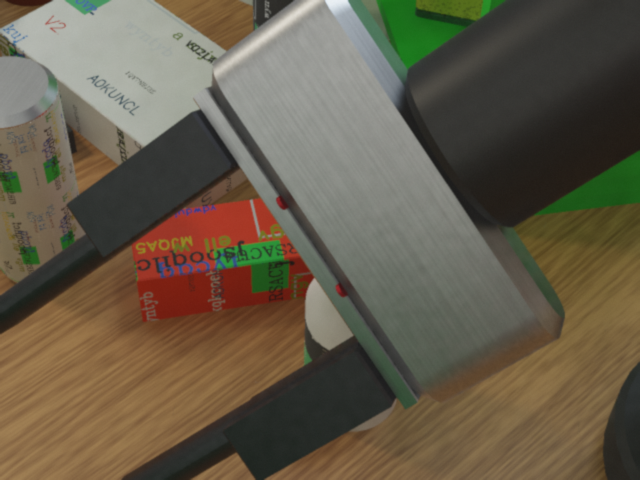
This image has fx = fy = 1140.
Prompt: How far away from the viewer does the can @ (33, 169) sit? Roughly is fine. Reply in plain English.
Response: Close to 0.58m.

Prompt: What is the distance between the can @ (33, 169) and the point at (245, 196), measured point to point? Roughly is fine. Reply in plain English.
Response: About 0.16m.

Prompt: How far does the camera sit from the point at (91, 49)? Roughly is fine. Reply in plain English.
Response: The depth is 0.74m.

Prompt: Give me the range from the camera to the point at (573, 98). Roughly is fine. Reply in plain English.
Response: Depth: 0.32m.

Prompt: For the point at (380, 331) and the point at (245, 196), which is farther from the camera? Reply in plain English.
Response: The point at (245, 196) is further.

